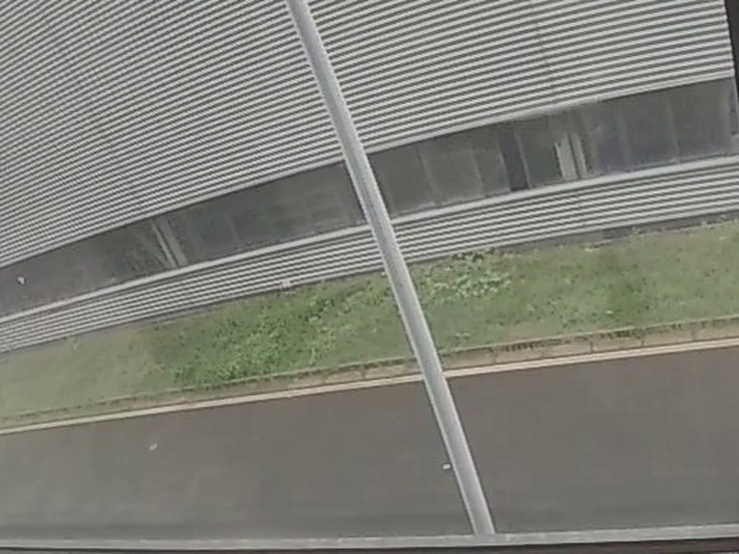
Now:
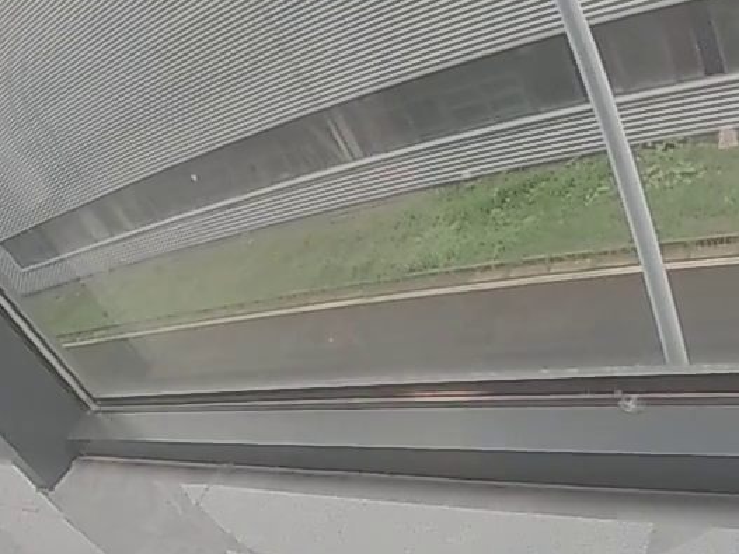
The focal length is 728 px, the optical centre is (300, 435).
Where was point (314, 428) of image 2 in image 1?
out of view
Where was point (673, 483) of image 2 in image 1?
out of view
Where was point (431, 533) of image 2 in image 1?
out of view
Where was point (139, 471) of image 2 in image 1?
out of view
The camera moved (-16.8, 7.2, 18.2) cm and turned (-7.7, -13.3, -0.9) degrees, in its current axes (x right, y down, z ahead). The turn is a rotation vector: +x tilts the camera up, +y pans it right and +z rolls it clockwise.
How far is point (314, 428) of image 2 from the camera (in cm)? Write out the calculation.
Same point in image 1: out of view, so can't triangulate
Estimated depth ≈ 84.2 cm
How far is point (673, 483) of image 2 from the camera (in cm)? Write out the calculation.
Same point in image 1: out of view, so can't triangulate
Estimated depth ≈ 57.1 cm
